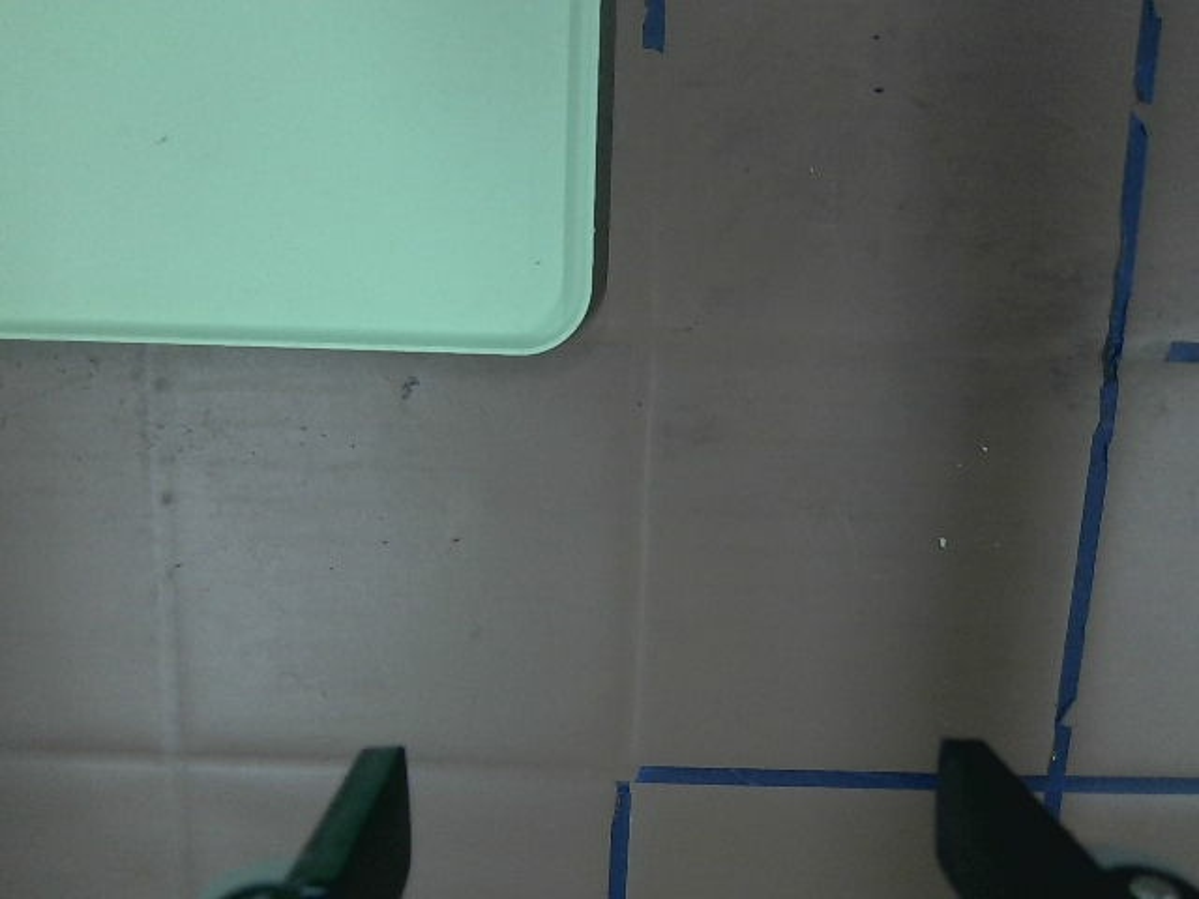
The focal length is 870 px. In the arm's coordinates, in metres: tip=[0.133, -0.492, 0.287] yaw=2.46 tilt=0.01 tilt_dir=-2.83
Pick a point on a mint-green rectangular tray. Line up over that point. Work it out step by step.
Mint-green rectangular tray: pixel (259, 173)
Spot straight below the gripper: (626, 503)
Gap right in the image ≈ -0.172 m
Gap up in the image ≈ 0.167 m
Image right, in the arm's axes = (cos(yaw), sin(yaw)) = (cos(2.46), sin(2.46)) = (-0.777, 0.630)
Image up, in the arm's axes = (-sin(yaw), cos(yaw)) = (-0.630, -0.777)
Move = gap right · image right + gap up · image up = -0.172 · (-0.777, 0.630) + 0.167 · (-0.630, -0.777) = (0.028, -0.238) m
Goal = tip + move = (0.133, -0.492) + (0.028, -0.238) = (0.161, -0.730) m
Length of the move = √(0.028² + (-0.238)²) = 0.240 m
Lined up already (within 0.02 m)? 0.240 ≥ 0.02, so no
